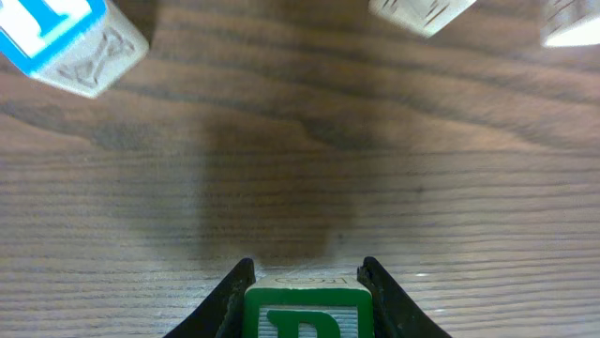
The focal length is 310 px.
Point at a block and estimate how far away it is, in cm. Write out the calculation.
Location: (307, 308)
Edge pixels: (245, 307), (371, 307)
Size in the image = 371 - 245 = 126 px
True size: about 2.9 cm
Distance = focal length * true size / size in the image = 310 * 2.9 / 126 = 7.1 cm
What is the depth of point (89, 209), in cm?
11.3
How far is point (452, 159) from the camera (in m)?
0.127
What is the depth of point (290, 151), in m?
0.120
